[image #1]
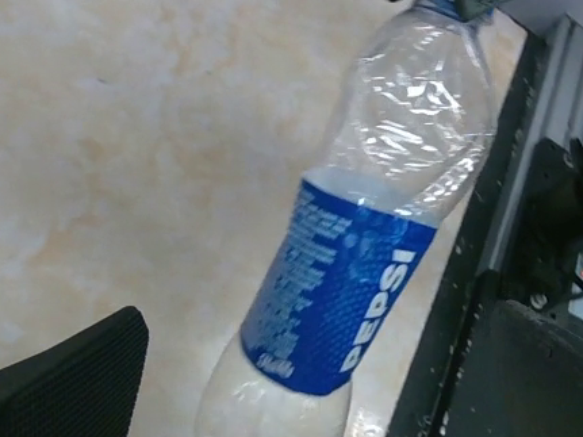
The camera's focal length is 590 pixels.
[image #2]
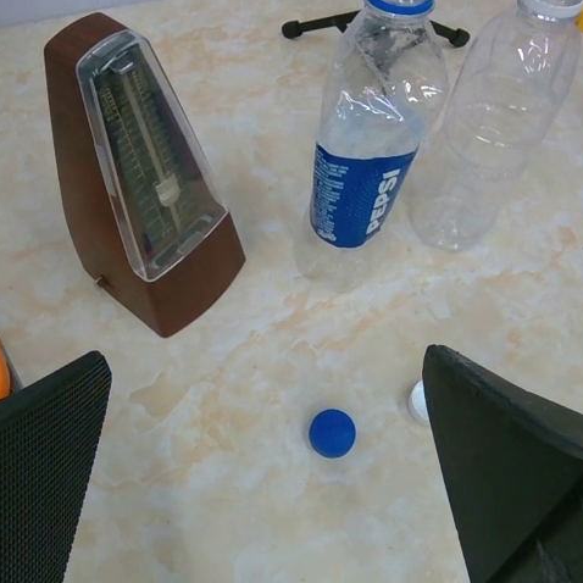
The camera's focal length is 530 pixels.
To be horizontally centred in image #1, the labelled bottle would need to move left.
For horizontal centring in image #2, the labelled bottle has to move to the left.
